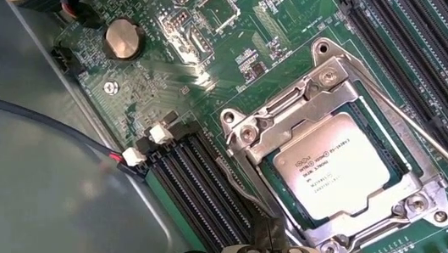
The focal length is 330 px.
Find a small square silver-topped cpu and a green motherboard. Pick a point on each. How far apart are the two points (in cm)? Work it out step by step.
Small square silver-topped cpu: pixel (330, 165), depth ≈ 15.4 cm
Green motherboard: pixel (251, 17), depth ≈ 15.9 cm
Difference across the image ≈ 7.9 cm
Depth difference = 15.9 - 15.4 = 0.5 cm
Straight-line distance = √(difference across the image² + depth difference²) = √(7.9² + 0.5²) = 7.9 cm
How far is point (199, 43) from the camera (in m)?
0.17
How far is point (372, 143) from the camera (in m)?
0.15
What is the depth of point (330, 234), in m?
0.16
